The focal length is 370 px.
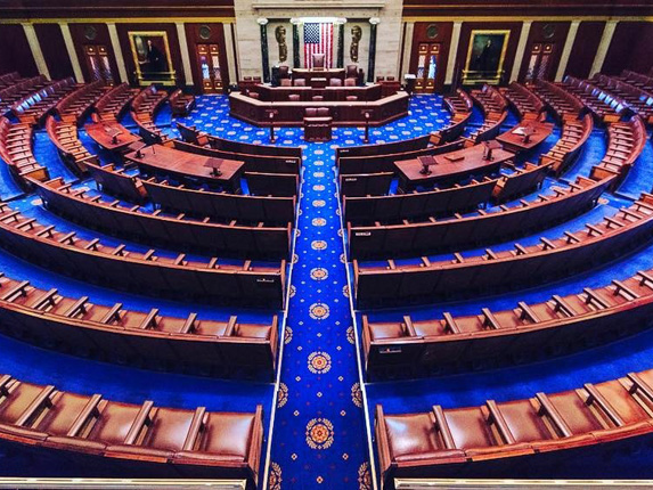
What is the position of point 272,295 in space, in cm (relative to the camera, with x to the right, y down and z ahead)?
(-65, 61, 446)

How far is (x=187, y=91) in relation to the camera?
50.0 feet

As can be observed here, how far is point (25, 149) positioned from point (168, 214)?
14.0ft

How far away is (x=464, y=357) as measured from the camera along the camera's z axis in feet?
12.0

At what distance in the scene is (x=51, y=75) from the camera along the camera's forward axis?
1463 cm

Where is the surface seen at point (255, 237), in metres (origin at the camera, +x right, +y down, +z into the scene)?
(-0.99, -0.10, 5.14)

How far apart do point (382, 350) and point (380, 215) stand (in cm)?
298

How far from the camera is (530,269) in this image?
4664mm

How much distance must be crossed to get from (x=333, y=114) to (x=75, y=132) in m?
7.03

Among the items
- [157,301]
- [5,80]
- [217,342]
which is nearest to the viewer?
[217,342]

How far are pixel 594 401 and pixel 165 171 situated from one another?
709 cm

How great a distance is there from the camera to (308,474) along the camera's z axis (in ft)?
10.2

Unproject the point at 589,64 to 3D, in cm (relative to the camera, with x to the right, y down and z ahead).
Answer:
(1037, -713, 1477)

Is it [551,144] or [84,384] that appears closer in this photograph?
[84,384]

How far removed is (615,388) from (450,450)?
5.64 feet

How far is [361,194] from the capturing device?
6946mm

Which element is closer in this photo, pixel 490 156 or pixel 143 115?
pixel 490 156

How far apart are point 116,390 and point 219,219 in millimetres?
3280

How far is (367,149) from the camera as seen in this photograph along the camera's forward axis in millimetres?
8079

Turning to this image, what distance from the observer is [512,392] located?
12.0 ft

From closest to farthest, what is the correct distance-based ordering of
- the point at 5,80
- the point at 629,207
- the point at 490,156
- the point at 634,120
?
the point at 629,207
the point at 490,156
the point at 634,120
the point at 5,80

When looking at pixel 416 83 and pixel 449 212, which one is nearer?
pixel 449 212

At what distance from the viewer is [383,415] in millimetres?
3017
